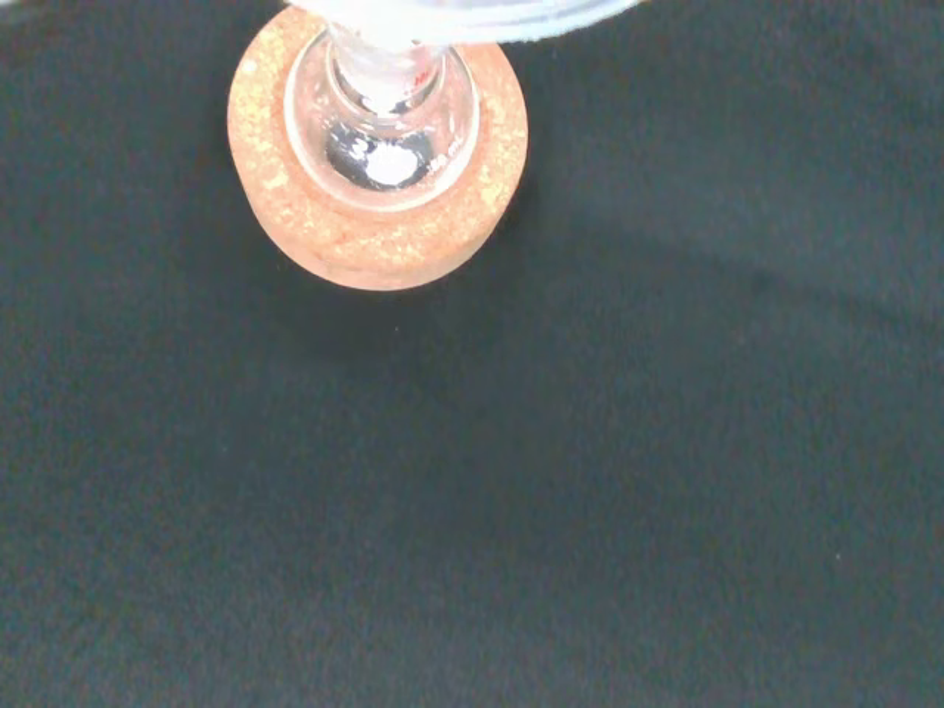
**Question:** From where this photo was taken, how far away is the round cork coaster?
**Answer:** 9.1 inches

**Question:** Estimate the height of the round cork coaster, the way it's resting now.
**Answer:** 1.2 inches

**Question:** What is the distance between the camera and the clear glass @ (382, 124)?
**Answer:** 8.8 inches

